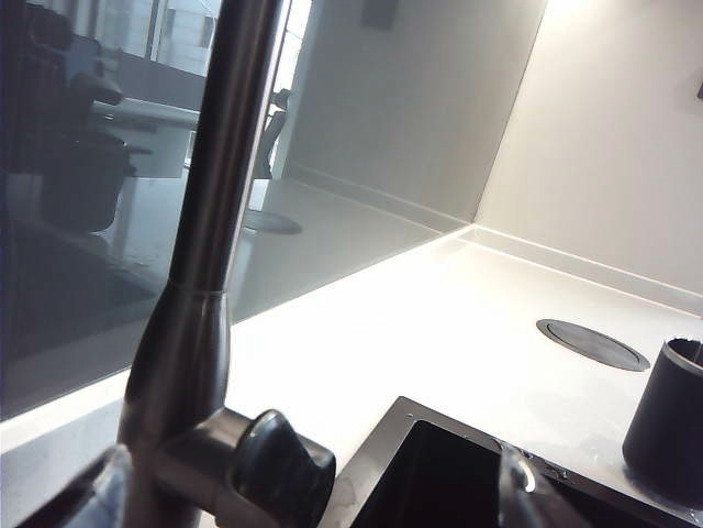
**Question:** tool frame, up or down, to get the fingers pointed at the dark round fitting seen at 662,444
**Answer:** down

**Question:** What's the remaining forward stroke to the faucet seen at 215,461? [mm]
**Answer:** 67 mm

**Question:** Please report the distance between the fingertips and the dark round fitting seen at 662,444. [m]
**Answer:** 0.409 m

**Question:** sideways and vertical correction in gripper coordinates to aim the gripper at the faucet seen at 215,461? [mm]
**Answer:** left by 47 mm, down by 80 mm

